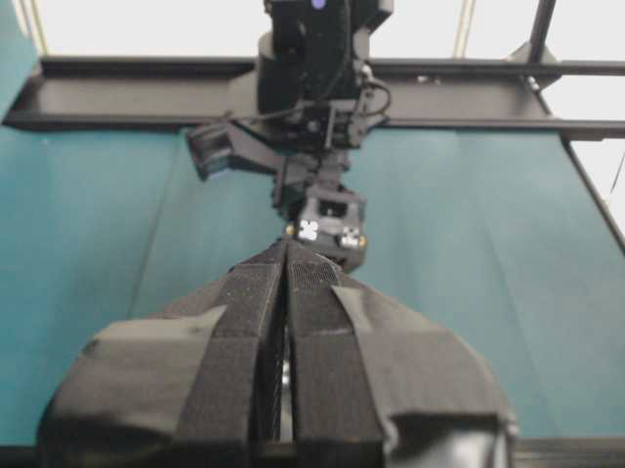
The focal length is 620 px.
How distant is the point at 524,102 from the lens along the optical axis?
2.587 ft

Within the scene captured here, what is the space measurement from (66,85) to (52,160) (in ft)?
0.61

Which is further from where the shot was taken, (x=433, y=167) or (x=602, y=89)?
(x=602, y=89)

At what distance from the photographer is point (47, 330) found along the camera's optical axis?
0.50m

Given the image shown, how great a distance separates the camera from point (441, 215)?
612 mm

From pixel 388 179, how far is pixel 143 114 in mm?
321

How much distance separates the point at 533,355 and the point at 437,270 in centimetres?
11.2

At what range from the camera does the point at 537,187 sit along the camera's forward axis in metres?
0.65

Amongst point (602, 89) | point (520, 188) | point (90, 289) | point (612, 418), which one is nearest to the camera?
point (612, 418)

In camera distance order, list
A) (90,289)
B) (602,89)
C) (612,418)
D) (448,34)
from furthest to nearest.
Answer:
(448,34) > (602,89) > (90,289) > (612,418)

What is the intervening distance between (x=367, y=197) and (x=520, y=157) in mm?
195

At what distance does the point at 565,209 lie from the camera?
62.2 centimetres

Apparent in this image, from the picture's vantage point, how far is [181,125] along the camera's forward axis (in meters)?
0.74

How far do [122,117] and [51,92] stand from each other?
14.1 centimetres

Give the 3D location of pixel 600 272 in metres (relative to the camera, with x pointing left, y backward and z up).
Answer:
(-0.266, -0.550, -0.037)

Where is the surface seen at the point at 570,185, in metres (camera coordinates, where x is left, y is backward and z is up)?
(-0.285, -0.654, 0.047)

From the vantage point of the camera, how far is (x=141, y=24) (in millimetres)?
1473

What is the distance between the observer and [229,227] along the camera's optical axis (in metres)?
0.60

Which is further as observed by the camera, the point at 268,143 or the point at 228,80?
the point at 228,80

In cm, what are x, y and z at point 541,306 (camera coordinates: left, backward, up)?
(-20.1, -51.7, -6.4)

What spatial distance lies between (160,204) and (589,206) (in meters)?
0.43

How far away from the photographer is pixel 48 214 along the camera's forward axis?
0.61 m

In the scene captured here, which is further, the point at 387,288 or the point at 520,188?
the point at 520,188
